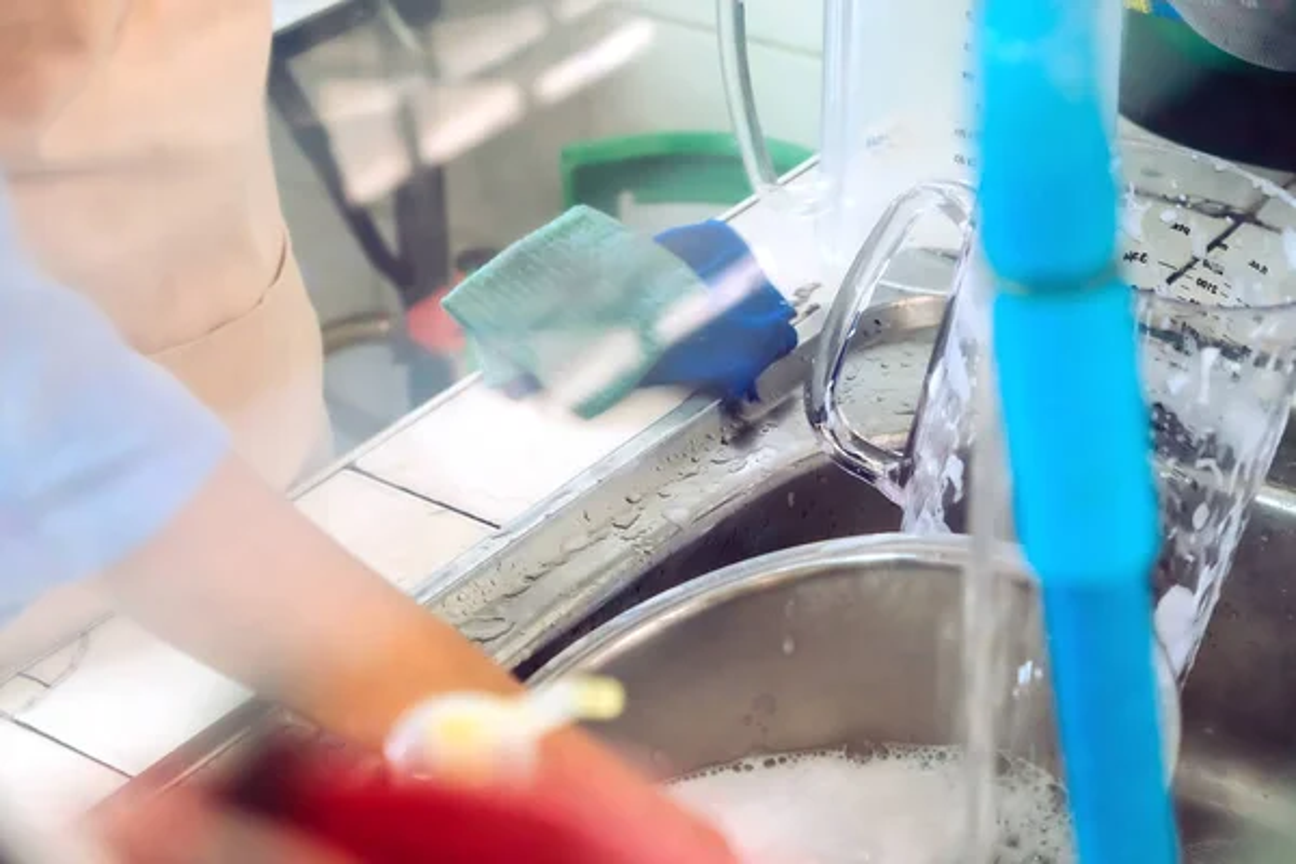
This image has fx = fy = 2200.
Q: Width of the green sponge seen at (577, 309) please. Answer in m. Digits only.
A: 0.099
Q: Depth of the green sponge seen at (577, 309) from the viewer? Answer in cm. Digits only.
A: 106.3
